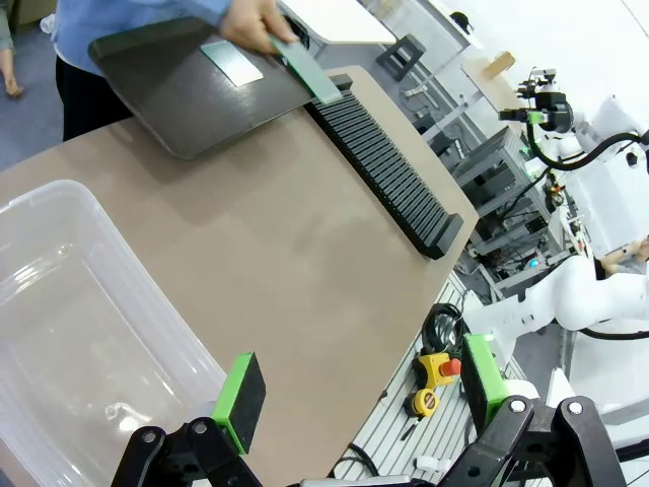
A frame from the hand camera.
depth reading for the point at x=597, y=65: 2.79 m
long slotted black rack (x, y): x=385, y=172
camera-to-point at x=332, y=203 distance: 0.69 m
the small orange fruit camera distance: not in frame
